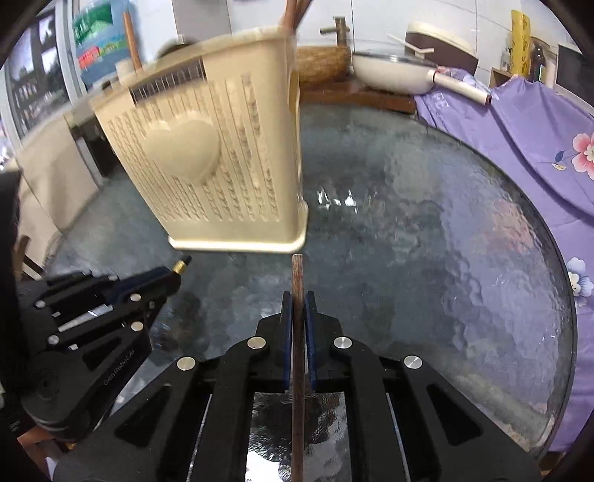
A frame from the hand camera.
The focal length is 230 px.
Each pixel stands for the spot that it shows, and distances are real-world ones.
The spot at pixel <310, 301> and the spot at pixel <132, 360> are 9.1 cm apart.
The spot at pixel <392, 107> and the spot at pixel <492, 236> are 52.7 cm apart.
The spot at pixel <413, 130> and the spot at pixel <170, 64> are 40.5 cm apart.
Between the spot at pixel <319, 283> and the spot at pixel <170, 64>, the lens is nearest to the spot at pixel <170, 64>.
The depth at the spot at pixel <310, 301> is 10.8 cm.
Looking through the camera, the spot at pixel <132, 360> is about 7.1 cm away.
